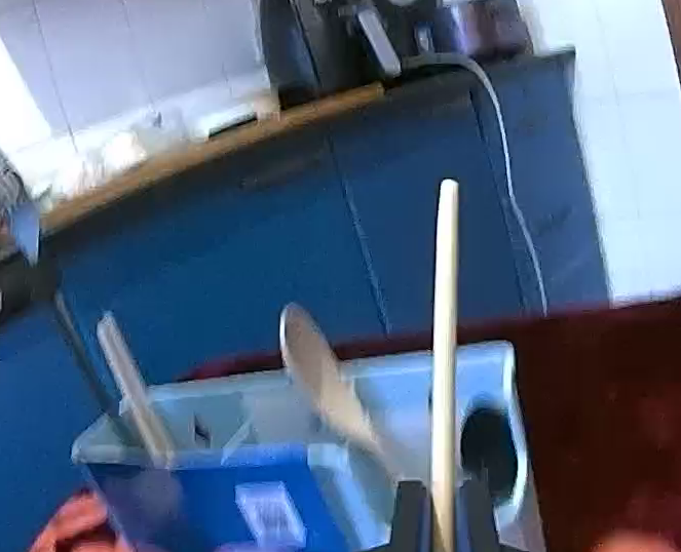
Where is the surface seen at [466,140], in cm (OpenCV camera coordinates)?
(23.8, -26.6, 118.3)

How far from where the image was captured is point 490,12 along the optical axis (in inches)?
51.66

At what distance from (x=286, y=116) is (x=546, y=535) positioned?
759 mm

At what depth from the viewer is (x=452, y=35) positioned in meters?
1.341

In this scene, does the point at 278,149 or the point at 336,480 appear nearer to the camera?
the point at 336,480

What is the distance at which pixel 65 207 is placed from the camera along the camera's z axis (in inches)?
27.55

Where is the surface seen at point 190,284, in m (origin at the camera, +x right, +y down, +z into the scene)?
(-0.201, 0.009, 0.826)

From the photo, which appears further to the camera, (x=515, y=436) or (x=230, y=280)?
(x=230, y=280)

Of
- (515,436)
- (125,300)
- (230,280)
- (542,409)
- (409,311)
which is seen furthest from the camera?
(409,311)

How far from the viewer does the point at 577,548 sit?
257 millimetres

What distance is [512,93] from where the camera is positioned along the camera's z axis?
1276 mm

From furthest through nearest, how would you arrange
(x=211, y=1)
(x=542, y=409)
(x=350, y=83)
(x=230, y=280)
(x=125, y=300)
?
1. (x=211, y=1)
2. (x=350, y=83)
3. (x=230, y=280)
4. (x=125, y=300)
5. (x=542, y=409)

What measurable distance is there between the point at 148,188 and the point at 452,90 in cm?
62.5

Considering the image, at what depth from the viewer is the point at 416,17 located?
141.9cm

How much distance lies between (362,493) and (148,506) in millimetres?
95

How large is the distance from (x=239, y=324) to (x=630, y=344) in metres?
0.582

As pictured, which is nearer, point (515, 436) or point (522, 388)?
point (515, 436)

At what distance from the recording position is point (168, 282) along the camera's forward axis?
31.69 inches

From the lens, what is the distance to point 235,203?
0.868 meters

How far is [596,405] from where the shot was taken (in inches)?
13.94

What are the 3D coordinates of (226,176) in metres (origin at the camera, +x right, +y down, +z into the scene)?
(-0.159, -0.137, 0.855)

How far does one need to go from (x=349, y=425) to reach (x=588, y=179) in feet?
4.686

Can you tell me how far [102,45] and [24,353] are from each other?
2.618ft
